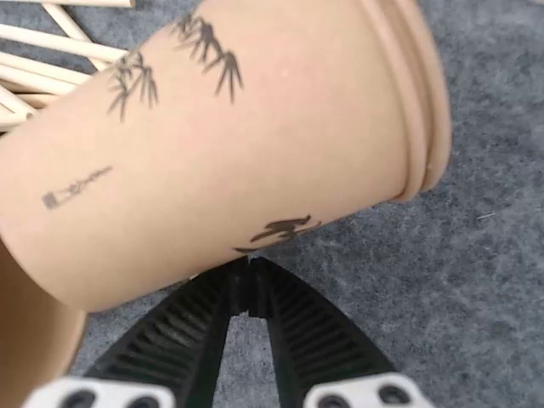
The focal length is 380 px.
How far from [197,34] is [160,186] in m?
0.031

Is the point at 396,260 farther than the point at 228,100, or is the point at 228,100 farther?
the point at 396,260

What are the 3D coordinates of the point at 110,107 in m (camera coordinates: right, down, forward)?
(-0.035, -0.020, 0.078)

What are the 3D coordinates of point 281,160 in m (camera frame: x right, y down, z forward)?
(0.000, -0.009, 0.076)

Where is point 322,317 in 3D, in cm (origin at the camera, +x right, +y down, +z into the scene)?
(1.1, 2.9, 9.9)

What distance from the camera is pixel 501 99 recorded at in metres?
0.137

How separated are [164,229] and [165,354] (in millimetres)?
28

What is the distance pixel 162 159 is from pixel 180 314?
0.044 m

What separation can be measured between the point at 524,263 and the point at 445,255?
0.026 m

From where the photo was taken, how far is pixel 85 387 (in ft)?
0.238

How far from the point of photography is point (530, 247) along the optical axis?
0.130m

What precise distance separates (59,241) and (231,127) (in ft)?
0.144

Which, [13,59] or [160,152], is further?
[13,59]

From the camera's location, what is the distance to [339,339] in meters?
0.091

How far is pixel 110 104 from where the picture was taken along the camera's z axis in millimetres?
79

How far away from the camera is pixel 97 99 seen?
3.17 inches

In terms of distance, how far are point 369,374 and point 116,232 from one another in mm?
61

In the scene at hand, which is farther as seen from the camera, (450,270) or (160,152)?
(450,270)

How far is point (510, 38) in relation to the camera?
0.139m

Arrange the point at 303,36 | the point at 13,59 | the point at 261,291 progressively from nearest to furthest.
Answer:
the point at 303,36 → the point at 261,291 → the point at 13,59

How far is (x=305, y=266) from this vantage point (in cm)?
13.7

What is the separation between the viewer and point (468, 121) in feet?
0.449

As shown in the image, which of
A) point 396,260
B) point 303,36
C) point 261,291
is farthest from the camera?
point 396,260
